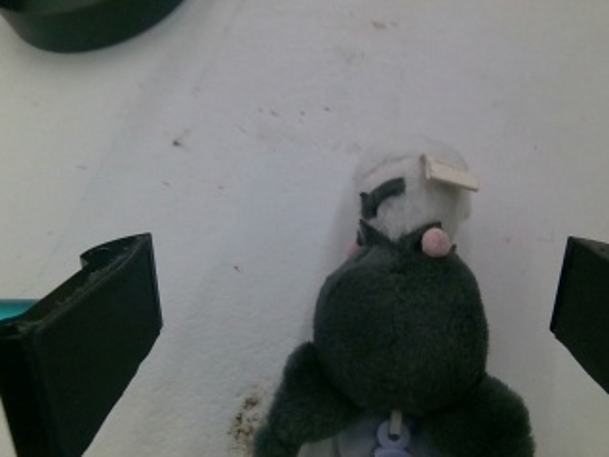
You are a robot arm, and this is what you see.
- What depth does the camera see the point at <309, 216> at?
(A) 108 mm
(B) 209 mm
- (B)
- What's the distance between the point at <208, 337> and the point at <309, 216>?
(A) 36 mm
(B) 8 mm
(C) 75 mm
(D) 17 mm
- (C)
- How much distance separates the camera from the point at <248, 402>?
(A) 360 mm
(B) 742 mm
(C) 175 mm
- (C)
